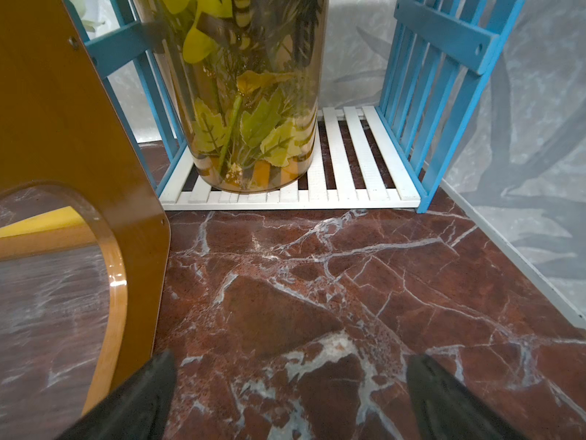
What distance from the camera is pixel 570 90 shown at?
223 millimetres

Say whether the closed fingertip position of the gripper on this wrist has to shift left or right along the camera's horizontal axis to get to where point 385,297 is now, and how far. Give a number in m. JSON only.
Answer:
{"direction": "right", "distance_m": 0.076}

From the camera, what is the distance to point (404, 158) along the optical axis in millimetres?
296

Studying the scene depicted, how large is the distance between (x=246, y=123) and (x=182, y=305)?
156 millimetres

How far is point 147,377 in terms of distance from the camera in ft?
0.25

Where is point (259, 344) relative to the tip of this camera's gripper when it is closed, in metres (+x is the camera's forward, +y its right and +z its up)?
(0.084, -0.024, -0.033)

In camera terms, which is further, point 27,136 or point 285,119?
point 285,119

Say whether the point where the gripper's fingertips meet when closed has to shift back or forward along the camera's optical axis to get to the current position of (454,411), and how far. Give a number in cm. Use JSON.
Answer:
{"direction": "back", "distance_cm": 2.6}

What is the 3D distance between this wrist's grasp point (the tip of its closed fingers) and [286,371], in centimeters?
8.4

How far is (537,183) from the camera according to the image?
26.0 centimetres

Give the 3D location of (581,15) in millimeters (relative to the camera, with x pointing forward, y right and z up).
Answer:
(210, 239, 158)

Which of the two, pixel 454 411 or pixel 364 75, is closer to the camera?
pixel 454 411

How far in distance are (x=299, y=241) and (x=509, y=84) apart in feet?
0.91

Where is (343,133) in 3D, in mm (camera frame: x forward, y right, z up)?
(357, 72, 116)

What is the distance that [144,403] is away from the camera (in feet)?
0.24

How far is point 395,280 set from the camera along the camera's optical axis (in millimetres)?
213

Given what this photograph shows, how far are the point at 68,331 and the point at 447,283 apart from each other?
0.994 ft

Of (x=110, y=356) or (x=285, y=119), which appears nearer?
(x=110, y=356)

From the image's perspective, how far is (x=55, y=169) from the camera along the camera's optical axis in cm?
11.3

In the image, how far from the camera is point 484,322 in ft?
0.62

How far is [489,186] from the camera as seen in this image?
1.017ft

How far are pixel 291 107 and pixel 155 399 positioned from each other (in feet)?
0.71

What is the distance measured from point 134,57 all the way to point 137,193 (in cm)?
12.1

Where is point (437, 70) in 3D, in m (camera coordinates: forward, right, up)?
(0.237, 0.137, 0.132)

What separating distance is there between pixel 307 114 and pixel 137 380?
0.23 m

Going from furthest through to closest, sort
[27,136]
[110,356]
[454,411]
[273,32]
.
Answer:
[273,32] > [110,356] > [27,136] > [454,411]

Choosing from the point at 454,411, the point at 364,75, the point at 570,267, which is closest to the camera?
the point at 454,411
